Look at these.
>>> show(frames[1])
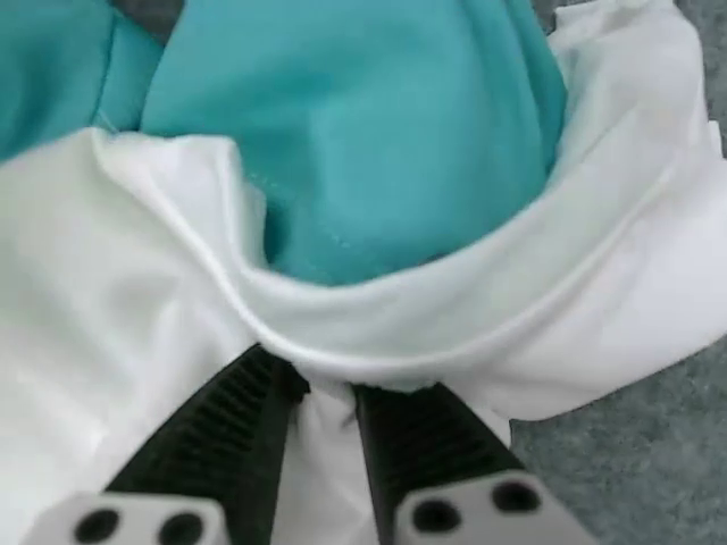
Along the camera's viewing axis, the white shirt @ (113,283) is 13.4 cm out.
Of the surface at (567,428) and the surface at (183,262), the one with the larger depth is the surface at (567,428).
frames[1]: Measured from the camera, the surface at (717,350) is 19.4 cm away.
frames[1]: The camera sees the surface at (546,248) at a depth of 12.2 cm.
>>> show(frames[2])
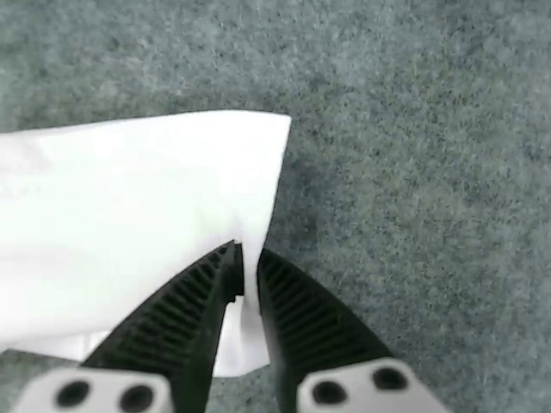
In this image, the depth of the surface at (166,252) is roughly 13.0 cm.
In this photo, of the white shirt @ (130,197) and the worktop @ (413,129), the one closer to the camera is the white shirt.
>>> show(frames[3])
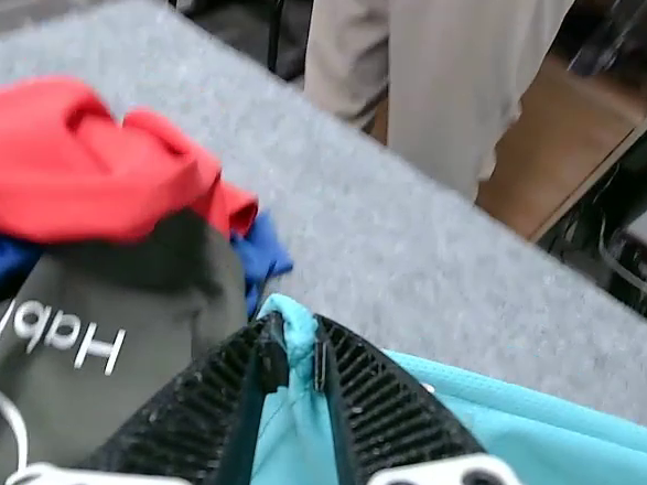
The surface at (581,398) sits 32.8 cm from the camera.
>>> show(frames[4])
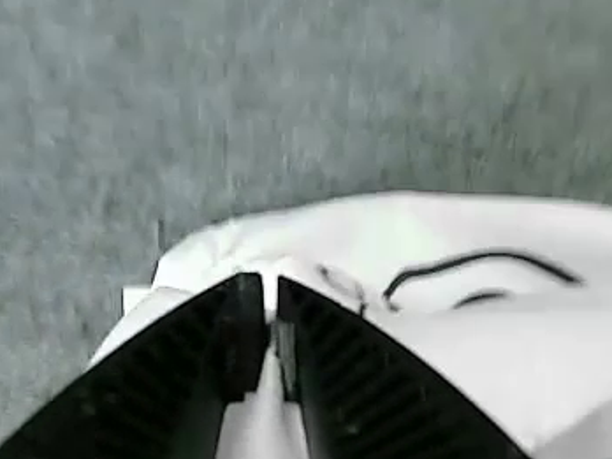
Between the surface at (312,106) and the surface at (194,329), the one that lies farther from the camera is the surface at (312,106).
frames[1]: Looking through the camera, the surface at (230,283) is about 12.7 cm away.
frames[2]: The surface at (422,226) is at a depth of 15.8 cm.
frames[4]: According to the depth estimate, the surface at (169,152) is 29.4 cm from the camera.
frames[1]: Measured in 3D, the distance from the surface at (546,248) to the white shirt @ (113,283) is 10.9 cm.
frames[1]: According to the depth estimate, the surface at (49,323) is 13.3 cm from the camera.
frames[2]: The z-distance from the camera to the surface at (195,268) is 11.3 cm.
